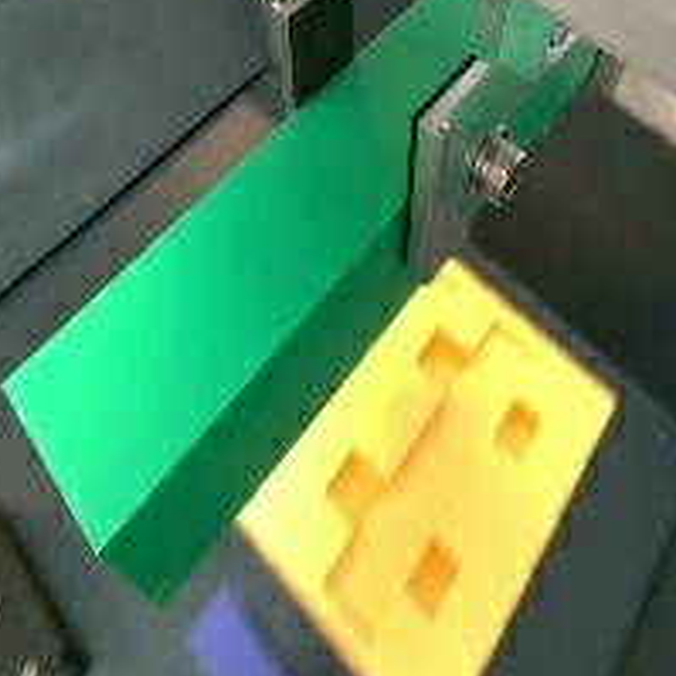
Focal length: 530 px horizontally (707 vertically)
I'd like to know which is nearer the camera: point (x=188, y=202) or point (x=548, y=664). Use a full sentence.
Of point (x=188, y=202) and point (x=548, y=664), the one in front from the camera's view is point (x=548, y=664).

Calculate the distance from point (x=358, y=154) to point (x=497, y=96). Use a full sentence.
Between point (x=358, y=154) and point (x=497, y=96), the distance is 0.040 m.

Point (x=297, y=371): more than 0.3 m from the lens or not?
no

Is point (x=405, y=494) more in the foreground than point (x=358, y=154)?
no

Find the distance between point (x=497, y=96) and the camera. Use a full sentence.
The photo places point (x=497, y=96) at a depth of 0.118 m.

So how far away from us is point (x=409, y=657) in this picture? Use a full sentence.
The camera sees point (x=409, y=657) at a depth of 0.326 m.

